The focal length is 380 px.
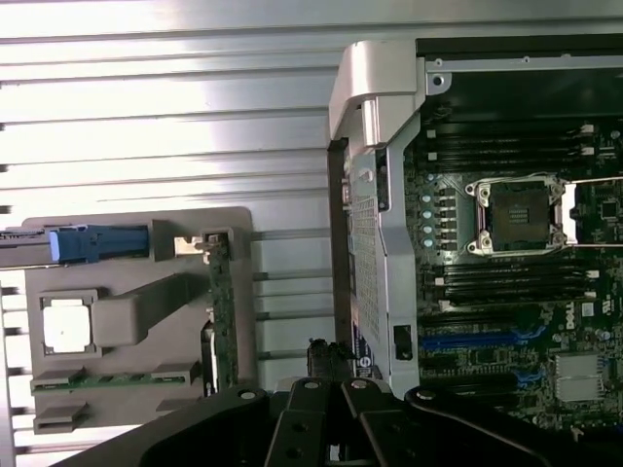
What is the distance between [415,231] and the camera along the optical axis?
0.364 meters

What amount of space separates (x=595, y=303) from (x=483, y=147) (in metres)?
0.189

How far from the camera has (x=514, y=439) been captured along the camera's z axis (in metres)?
0.081

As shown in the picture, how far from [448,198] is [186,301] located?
26.7 centimetres

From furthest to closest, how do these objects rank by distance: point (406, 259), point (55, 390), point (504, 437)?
point (55, 390)
point (406, 259)
point (504, 437)

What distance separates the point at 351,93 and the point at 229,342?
0.228 metres

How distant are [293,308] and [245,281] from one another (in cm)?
5.5

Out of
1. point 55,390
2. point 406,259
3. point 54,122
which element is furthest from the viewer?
point 54,122

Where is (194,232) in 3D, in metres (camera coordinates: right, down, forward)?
(-0.113, -0.006, 0.372)

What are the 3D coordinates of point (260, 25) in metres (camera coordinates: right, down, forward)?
(-0.049, -0.208, 0.373)

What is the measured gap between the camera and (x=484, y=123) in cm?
36.1

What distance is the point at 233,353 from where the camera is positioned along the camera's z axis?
1.140 feet

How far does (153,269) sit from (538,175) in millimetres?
381

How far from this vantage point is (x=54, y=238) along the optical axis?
8.29 inches

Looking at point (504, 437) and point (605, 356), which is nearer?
point (504, 437)

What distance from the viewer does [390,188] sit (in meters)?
0.228

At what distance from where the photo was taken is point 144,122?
0.373 metres

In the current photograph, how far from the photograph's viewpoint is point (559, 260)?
0.366 meters

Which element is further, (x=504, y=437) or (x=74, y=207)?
(x=74, y=207)

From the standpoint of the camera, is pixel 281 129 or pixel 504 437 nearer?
pixel 504 437

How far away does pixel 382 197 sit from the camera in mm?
229

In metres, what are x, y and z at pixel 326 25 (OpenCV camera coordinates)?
(0.016, -0.208, 0.374)

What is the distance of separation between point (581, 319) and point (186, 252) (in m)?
0.373
